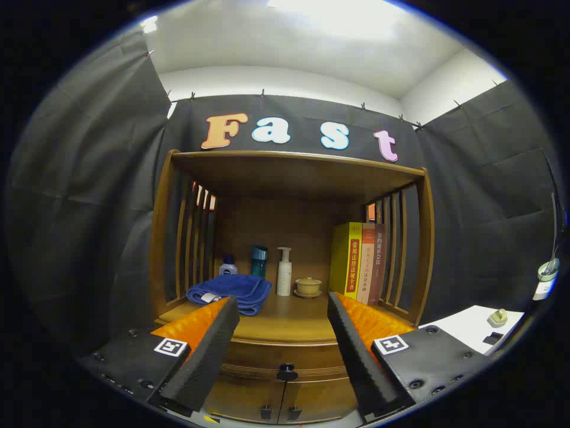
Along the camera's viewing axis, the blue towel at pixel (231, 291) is 18.3 in out.
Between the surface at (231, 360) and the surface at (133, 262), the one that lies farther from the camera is the surface at (133, 262).
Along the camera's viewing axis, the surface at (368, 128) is 46.8 in out.
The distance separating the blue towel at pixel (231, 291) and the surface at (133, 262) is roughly 35.6 in.
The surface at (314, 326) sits 15.3 in from the camera.
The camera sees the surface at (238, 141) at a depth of 44.9 in.
